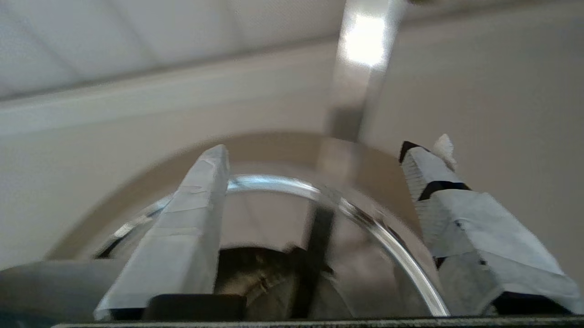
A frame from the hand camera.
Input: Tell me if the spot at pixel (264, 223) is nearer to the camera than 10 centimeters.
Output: no
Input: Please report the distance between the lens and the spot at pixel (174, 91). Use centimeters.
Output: approximately 25 centimeters
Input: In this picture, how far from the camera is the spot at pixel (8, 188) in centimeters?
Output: approximately 25 centimeters
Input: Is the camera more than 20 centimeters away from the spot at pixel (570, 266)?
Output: no
